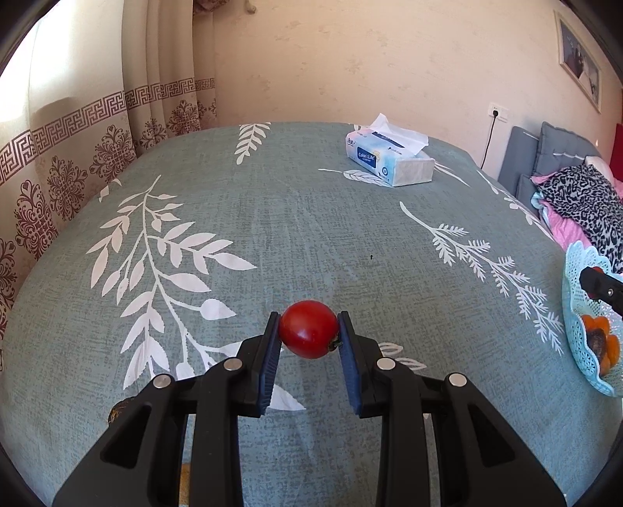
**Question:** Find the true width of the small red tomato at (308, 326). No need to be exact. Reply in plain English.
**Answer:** The span of the small red tomato at (308, 326) from edge to edge is 3 cm.

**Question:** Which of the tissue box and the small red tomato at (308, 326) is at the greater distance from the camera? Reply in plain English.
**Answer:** In this photo, of the tissue box and the small red tomato at (308, 326), the more distant one is the tissue box.

